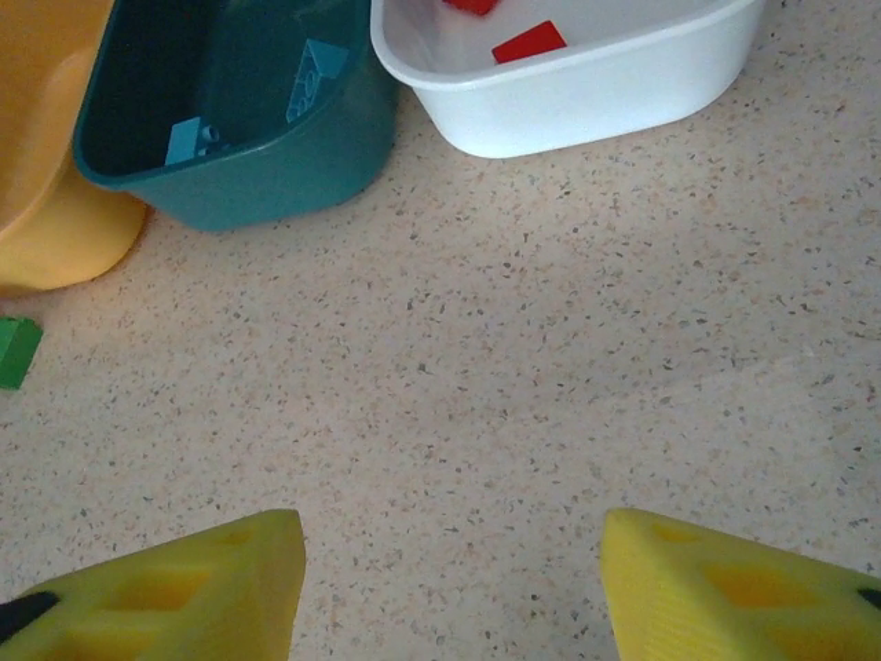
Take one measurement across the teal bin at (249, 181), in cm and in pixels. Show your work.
Physical size: about 16.3 cm
Opposite edges: (79, 115), (395, 115)
Size in the image = 395 - 79 = 316 px
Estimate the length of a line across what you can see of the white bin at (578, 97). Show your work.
Physical size: about 13.9 cm
Opposite edges: (398, 79), (735, 79)
Size in the image = 735 - 398 = 337 px
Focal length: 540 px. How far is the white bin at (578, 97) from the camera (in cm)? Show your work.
Depth = focal length * physical size / size in the image = 540 * 13.9 / 337 = 22.3 cm
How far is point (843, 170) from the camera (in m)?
0.21
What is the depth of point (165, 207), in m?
0.27
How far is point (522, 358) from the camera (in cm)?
22.3
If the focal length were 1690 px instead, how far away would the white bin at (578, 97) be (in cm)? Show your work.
Depth = focal length * physical size / size in the image = 1690 * 13.9 / 337 = 69.7 cm
